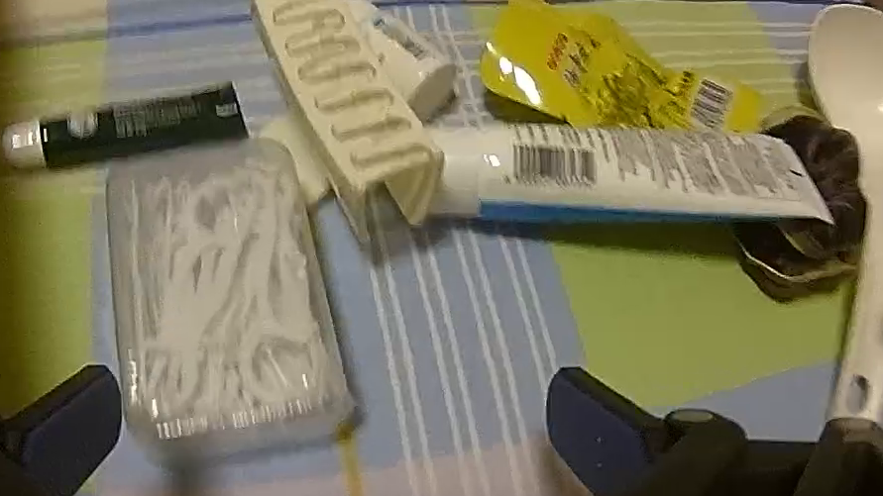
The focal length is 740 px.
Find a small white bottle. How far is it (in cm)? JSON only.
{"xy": [419, 55], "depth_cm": 23.1}
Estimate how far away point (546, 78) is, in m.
0.23
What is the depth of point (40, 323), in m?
0.20
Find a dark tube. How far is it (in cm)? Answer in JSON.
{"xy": [121, 136], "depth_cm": 22.8}
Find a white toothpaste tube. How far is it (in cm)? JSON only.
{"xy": [628, 165], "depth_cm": 20.4}
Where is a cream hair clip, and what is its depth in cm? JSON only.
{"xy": [339, 101], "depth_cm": 19.9}
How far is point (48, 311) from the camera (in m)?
0.20
